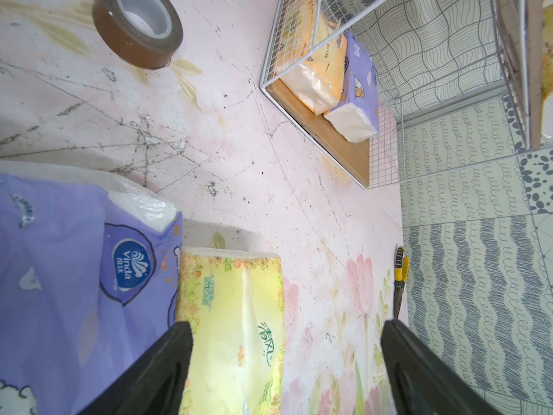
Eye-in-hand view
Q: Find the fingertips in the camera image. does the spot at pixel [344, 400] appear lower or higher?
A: In the camera image, the spot at pixel [344, 400] appears lower than the fingertips.
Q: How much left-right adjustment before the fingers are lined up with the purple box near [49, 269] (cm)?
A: For the purple box near [49, 269]: 10.7 cm to the left.
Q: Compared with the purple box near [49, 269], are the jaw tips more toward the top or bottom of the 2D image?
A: The jaw tips are closer to the bottom edge than the purple box near [49, 269].
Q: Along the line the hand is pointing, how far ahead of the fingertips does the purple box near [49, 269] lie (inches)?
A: Around 0.7 in to go.
